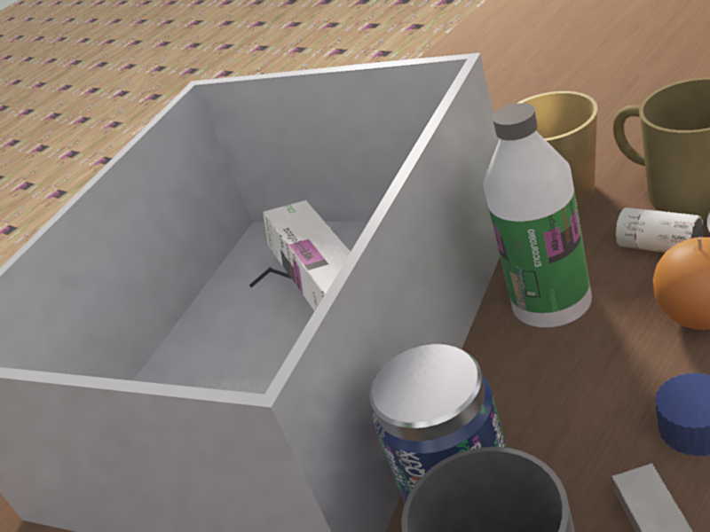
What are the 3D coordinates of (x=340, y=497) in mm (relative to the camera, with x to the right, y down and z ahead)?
(-9, 140, 531)

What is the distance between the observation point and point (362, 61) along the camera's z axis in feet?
9.49

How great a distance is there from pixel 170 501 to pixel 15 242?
7.143 feet

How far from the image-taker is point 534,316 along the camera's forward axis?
0.70 metres

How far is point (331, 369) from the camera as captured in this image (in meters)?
0.52

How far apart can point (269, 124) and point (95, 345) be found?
27.0 cm

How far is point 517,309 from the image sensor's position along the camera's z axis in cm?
71.0

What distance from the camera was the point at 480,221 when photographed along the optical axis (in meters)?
0.74

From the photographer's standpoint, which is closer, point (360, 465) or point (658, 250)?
point (360, 465)

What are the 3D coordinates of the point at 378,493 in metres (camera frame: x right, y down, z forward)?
(0.015, 0.149, 0.578)

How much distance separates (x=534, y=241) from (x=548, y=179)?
0.161 feet

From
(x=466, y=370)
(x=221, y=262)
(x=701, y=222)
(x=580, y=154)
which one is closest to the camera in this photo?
(x=466, y=370)

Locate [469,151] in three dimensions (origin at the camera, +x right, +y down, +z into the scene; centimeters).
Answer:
(9.3, -9.3, 71.7)

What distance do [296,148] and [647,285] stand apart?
357mm

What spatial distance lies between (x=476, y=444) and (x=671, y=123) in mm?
427

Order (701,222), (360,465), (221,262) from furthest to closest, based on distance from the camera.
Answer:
(221,262), (701,222), (360,465)

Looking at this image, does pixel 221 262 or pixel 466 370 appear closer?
pixel 466 370

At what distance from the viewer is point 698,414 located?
558 mm

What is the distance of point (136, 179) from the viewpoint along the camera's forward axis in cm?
79.3

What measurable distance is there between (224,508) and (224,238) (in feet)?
1.33

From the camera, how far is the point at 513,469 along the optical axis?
0.49m

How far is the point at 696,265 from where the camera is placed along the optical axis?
2.026ft

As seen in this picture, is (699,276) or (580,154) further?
(580,154)
